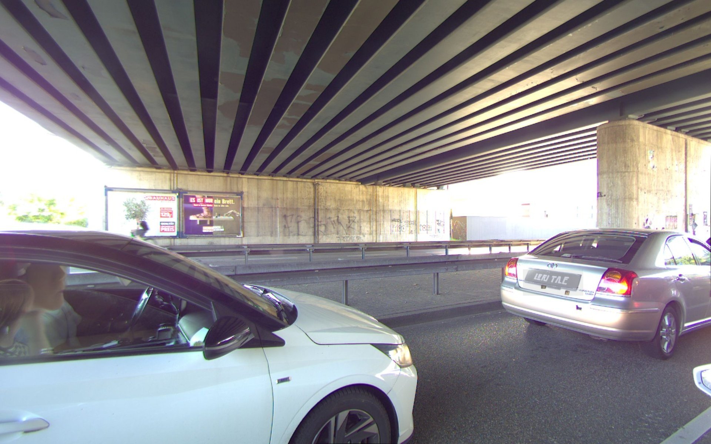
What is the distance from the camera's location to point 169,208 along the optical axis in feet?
74.1

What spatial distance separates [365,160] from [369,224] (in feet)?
27.9

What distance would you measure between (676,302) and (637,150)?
33.7ft

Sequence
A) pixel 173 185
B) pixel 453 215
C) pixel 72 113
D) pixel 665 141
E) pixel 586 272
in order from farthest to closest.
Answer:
pixel 453 215 → pixel 173 185 → pixel 665 141 → pixel 72 113 → pixel 586 272

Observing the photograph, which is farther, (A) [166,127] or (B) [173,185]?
(B) [173,185]

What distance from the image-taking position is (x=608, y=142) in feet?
40.3

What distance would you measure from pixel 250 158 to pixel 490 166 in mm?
16631

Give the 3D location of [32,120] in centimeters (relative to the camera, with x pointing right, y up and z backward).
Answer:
(-1190, 368, -1332)

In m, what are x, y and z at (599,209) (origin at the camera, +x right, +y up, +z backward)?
(8.30, 0.49, -12.55)

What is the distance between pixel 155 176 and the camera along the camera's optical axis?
22.2 metres

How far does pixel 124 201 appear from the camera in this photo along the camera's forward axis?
21.4 m

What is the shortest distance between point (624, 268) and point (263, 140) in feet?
49.9

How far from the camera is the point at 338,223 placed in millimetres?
28574

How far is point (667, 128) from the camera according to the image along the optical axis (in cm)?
1469

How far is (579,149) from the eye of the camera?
19.3 metres

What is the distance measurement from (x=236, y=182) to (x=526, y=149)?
17.9m

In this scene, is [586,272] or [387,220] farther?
[387,220]

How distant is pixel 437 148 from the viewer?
18.9 meters

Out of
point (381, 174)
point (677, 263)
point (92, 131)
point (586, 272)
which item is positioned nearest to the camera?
point (586, 272)

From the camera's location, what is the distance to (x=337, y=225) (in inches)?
1128

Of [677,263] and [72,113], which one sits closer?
[677,263]

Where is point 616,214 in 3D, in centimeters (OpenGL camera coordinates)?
(863, 34, -1219)

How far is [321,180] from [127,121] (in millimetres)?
15439
